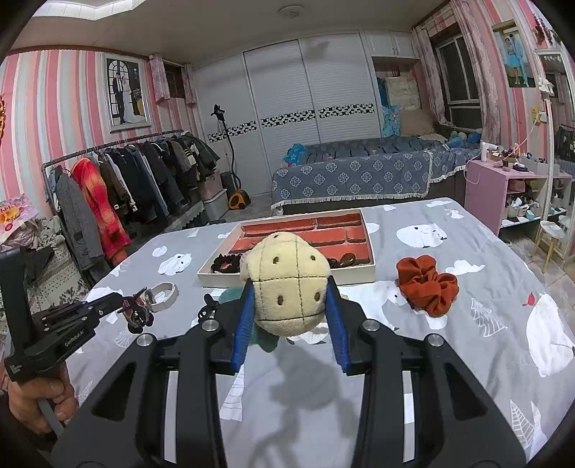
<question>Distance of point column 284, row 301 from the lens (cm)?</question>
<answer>11.5cm.</answer>
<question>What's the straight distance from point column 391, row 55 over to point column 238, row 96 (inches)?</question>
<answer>roughly 103.7in</answer>
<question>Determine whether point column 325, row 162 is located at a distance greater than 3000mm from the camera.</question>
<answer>No</answer>
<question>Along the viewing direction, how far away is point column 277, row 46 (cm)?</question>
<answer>I'd say 268.6cm.</answer>
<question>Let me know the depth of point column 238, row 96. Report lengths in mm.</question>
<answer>3143mm, roughly.</answer>
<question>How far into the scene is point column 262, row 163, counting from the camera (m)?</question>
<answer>Close to 3.608m.</answer>
